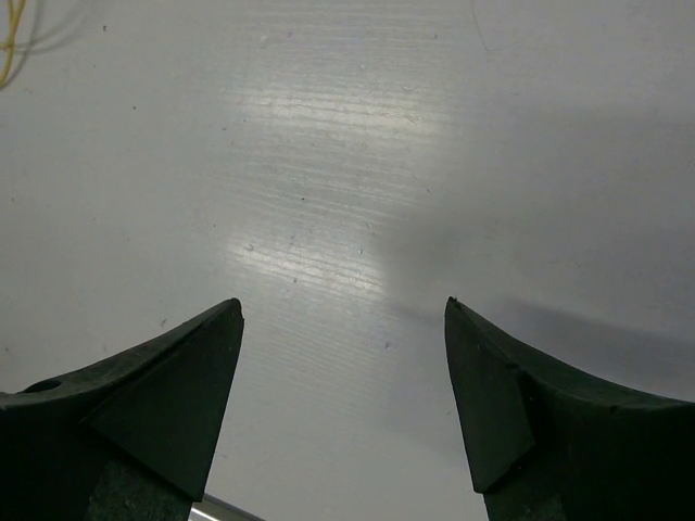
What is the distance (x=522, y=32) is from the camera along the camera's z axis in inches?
6.95

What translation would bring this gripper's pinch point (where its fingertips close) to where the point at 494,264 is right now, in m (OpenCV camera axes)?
(0.069, -0.016, 0.046)

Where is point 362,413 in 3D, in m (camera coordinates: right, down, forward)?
(0.003, 0.084, 0.231)

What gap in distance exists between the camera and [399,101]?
19.8 centimetres

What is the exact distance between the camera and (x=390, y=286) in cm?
21.4

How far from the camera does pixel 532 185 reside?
0.605 ft

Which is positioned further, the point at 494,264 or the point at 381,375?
the point at 381,375

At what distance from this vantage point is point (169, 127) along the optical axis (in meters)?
0.244

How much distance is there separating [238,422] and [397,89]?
21.1cm

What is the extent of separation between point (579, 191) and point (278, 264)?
15.0 cm

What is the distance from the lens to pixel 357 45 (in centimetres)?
20.0

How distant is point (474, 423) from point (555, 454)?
0.047 meters

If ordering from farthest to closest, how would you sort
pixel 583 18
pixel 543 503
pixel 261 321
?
pixel 261 321
pixel 583 18
pixel 543 503

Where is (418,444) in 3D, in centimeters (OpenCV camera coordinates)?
(3.3, 9.7, 22.2)

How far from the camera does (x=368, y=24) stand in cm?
19.7

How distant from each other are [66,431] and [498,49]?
0.639ft

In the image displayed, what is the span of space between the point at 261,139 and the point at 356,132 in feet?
0.176

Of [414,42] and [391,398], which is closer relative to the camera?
[414,42]

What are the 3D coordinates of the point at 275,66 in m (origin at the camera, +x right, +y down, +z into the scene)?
(-0.041, -0.098, 0.216)

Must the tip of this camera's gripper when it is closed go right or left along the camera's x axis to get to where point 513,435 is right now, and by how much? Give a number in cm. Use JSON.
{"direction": "right", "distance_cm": 3.6}

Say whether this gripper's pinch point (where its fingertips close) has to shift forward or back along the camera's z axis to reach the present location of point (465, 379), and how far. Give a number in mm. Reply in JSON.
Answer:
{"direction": "back", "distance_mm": 31}

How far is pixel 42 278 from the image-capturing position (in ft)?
0.988

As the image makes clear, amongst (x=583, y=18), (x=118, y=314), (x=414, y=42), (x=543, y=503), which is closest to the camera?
(x=543, y=503)

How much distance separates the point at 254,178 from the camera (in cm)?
23.0

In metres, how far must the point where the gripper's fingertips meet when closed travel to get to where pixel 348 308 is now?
0.075

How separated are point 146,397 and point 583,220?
174mm

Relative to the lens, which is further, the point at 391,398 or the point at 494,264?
the point at 391,398
